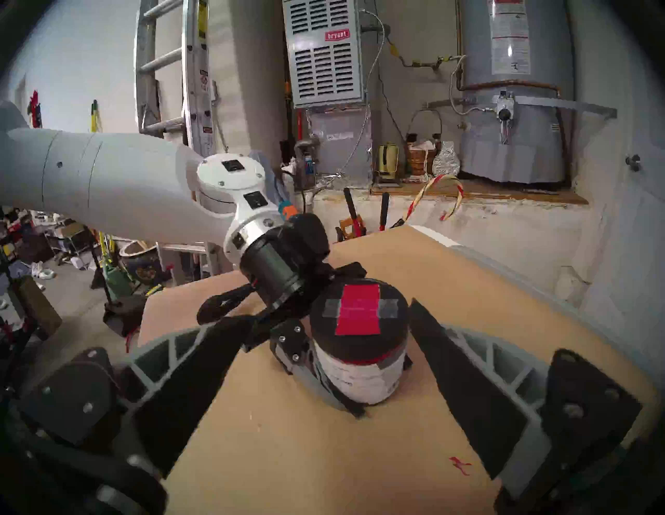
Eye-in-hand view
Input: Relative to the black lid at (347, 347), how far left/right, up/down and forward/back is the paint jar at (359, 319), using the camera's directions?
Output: Right: 9 millimeters; up: 15 millimeters; forward: 13 millimeters
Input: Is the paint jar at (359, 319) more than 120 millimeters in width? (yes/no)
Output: No
